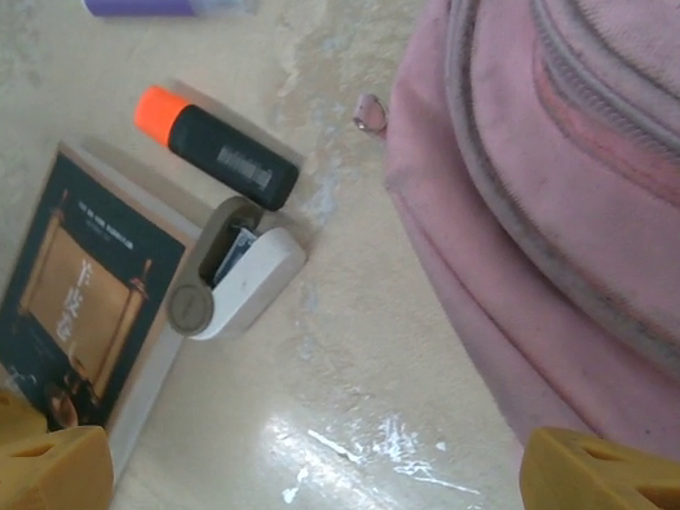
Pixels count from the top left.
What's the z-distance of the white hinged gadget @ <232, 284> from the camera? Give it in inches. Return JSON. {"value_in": 8.7}
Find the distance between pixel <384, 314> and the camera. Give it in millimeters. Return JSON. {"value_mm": 211}
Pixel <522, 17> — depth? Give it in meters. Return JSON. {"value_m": 0.131}
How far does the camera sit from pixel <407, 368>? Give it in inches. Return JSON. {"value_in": 8.0}
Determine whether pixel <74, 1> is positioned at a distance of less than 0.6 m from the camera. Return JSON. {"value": true}
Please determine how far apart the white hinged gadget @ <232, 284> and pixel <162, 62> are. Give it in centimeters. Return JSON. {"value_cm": 15.3}
